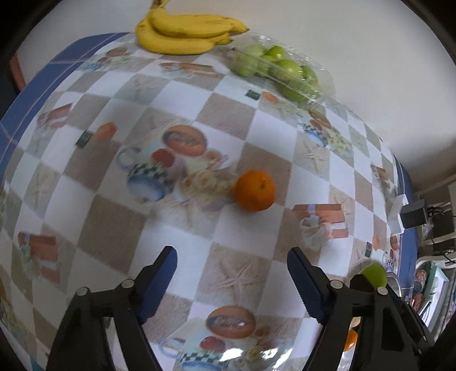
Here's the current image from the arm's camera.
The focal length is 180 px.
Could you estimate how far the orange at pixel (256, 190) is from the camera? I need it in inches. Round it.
Approximately 6 inches.
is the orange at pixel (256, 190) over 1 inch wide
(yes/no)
Yes.
